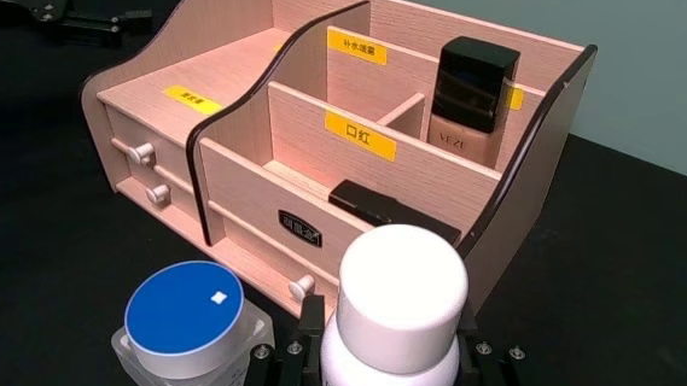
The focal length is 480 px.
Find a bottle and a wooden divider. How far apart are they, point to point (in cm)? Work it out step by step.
Bottle: pixel (470, 104), depth ≈ 25.6 cm
Wooden divider: pixel (432, 180), depth ≈ 25.3 cm
Offset across the image ≈ 4.6 cm
Depth offset = 25.6 - 25.3 = 0.3 cm
Straight-line distance = sqrt(offset across the image^2 + depth offset^2) = sqrt(4.6^2 + 0.3^2) = 4.6 cm
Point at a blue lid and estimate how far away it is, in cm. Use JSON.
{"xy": [182, 309], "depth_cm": 22.0}
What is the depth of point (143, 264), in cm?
31.1
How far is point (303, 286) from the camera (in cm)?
27.2
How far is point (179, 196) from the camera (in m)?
0.332
